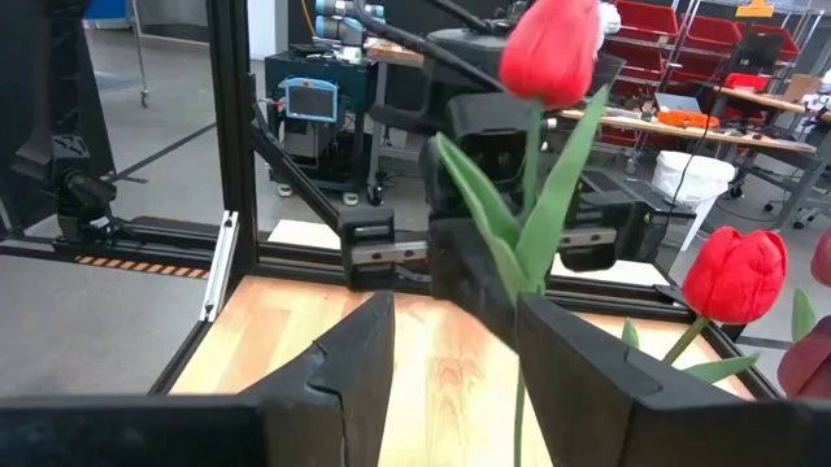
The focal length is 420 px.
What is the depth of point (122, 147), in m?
2.988
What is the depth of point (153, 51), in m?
5.439
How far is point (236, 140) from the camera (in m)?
0.525
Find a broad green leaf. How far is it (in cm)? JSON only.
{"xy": [538, 244], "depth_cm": 18.0}
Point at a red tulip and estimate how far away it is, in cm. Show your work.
Location: (731, 289)
Edges: (720, 320), (749, 235)
Span in the image = sqrt((749 - 720)^2 + (320 - 235)^2) = 90 px
Actual span: about 4.1 cm
Distance from the camera = focal length * actual span / span in the image = 420 * 4.1 / 90 = 19.1 cm
